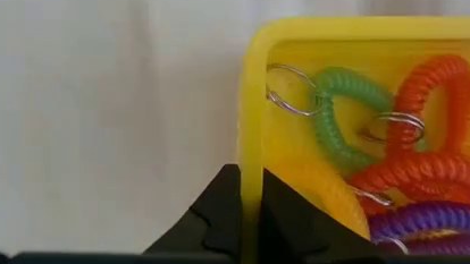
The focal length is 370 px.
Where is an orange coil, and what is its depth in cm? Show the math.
Pixel: (445, 176)
Opposite edges: (422, 199), (426, 153)
Span in pixels = sqrt((426 - 422)**2 + (199 - 153)**2) = 46 px
True span ~ 1.6 cm
Depth = focal length * true span / span in pixels = 370 * 1.6 / 46 = 12.9 cm
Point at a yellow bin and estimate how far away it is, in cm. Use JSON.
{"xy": [371, 52], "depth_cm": 12.8}
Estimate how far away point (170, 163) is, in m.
0.157
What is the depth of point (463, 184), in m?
0.126
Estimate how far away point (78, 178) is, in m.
0.155
